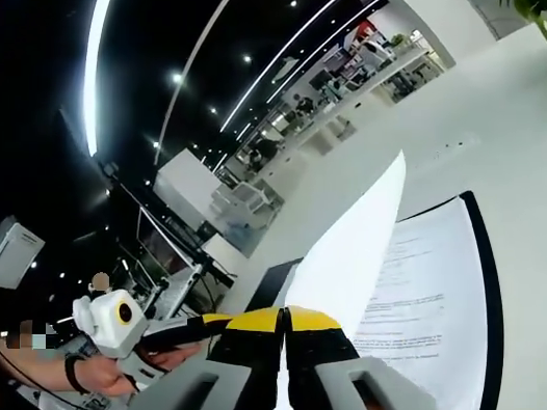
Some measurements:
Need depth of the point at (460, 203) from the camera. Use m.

0.210 m

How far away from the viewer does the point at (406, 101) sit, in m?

0.692 m

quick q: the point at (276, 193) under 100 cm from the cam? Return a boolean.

false

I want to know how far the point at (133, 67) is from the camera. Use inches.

81.9 in

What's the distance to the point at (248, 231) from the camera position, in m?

4.152 m

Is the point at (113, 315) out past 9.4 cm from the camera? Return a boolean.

true

